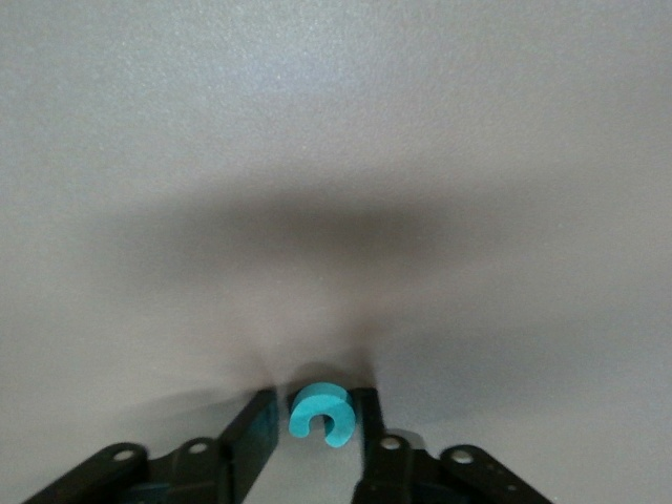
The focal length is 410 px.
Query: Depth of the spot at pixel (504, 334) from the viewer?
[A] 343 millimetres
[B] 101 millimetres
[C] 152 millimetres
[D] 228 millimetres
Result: C
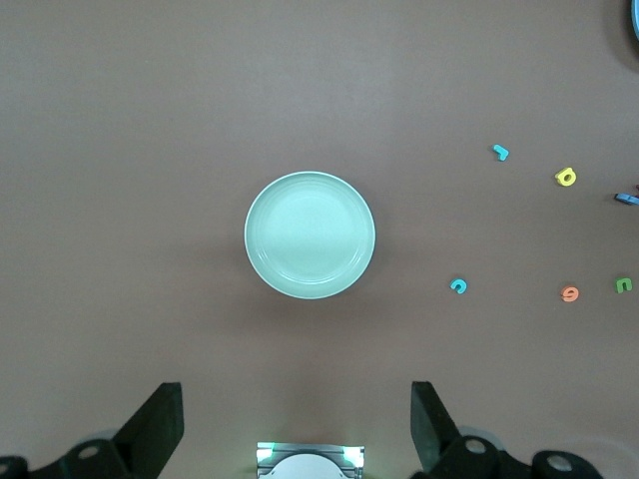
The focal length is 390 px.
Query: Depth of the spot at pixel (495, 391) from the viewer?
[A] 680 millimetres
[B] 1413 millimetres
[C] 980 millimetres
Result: A
